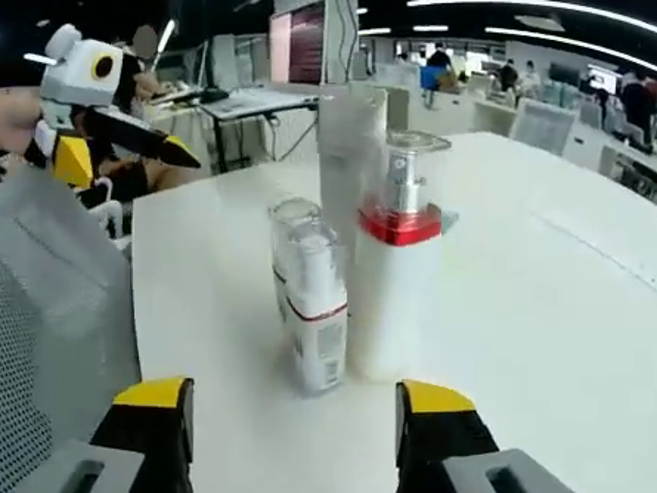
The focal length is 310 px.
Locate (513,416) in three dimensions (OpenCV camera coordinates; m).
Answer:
(0.140, 0.125, 0.175)

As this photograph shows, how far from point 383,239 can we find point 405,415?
0.288 ft

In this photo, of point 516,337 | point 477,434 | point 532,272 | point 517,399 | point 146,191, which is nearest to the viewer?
point 477,434

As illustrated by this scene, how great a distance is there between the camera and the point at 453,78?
2490mm

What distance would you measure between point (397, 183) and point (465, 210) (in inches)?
14.29

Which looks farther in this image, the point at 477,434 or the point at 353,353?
the point at 353,353

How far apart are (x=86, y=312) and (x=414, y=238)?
30.5 cm

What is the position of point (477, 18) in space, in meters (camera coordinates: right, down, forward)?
(2.705, -3.850, 3.833)

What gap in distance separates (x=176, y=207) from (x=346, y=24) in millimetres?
4673

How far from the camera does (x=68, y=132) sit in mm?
158

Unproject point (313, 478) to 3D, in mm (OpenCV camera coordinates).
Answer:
(-5, 142, 151)

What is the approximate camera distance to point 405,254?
151 millimetres

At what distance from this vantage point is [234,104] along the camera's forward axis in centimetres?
68.1

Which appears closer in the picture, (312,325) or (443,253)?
(312,325)

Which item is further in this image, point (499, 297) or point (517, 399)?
point (499, 297)

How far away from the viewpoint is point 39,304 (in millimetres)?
185

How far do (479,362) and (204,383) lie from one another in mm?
218

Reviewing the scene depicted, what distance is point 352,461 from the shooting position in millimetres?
162

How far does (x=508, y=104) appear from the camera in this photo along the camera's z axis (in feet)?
7.005

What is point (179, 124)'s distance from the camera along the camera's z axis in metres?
1.597

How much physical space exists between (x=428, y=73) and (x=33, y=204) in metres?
3.195

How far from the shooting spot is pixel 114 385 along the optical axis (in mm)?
204

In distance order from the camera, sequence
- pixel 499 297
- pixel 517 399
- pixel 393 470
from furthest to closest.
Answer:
pixel 499 297
pixel 517 399
pixel 393 470
